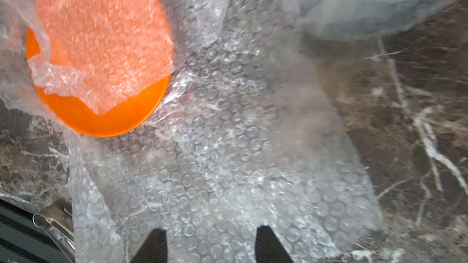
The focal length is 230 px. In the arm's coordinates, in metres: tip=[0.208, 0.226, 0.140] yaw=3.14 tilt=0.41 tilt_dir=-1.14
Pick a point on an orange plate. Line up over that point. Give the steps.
Orange plate: at (109, 124)
Spot straight below the gripper: (236, 150)
Error right in the picture ≈ -0.123 m
Error up in the picture ≈ 0.022 m
Picture right, in the arm's axes = (cos(yaw), sin(yaw)) = (cos(3.14), sin(3.14)) = (-1.000, 0.002)
Picture up, in the arm's axes = (-sin(yaw), cos(yaw)) = (-0.002, -1.000)
Move = error right × picture right + error up × picture up = -0.123 × (-1.000, 0.002) + 0.022 × (-0.002, -1.000) = (0.123, -0.022) m
New position = tip + move = (0.208, 0.226) + (0.123, -0.022) = (0.331, 0.204) m
Distance to move = √(0.123² + (-0.022)²) = 0.125 m
Already lined up (within 0.02 m)? 0.125 ≥ 0.02, so no
